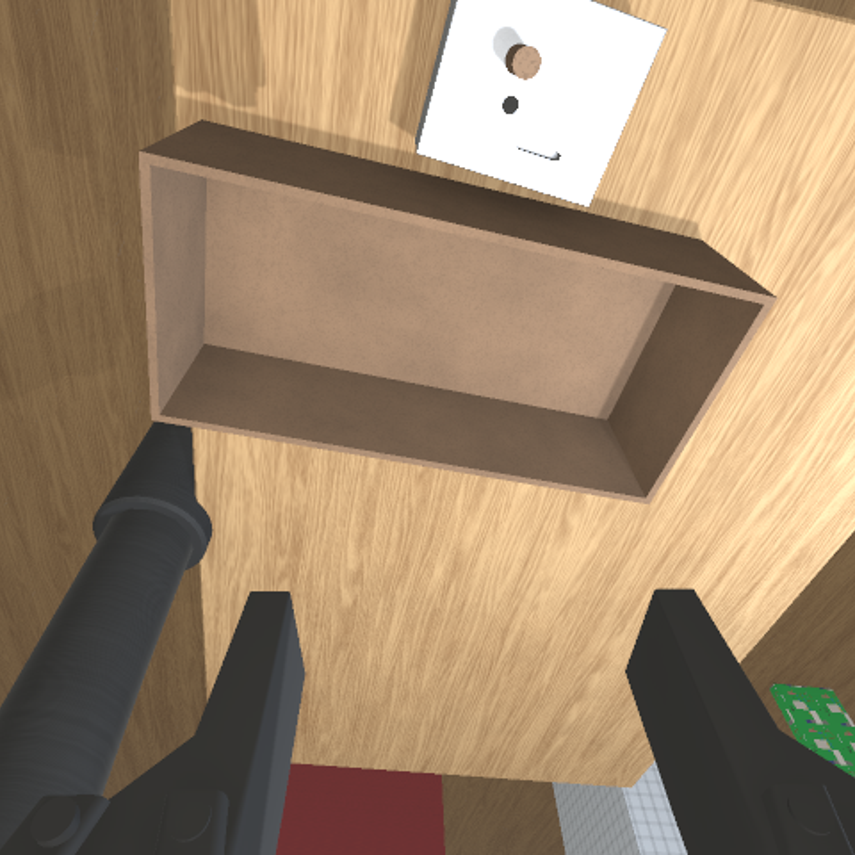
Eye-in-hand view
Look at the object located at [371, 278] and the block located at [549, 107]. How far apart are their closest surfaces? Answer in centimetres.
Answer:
1.1
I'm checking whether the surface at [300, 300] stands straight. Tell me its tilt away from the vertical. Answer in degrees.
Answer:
90
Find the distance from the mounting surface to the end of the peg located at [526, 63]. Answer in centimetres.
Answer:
2.3
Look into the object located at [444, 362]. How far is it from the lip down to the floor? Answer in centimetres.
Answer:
8.5
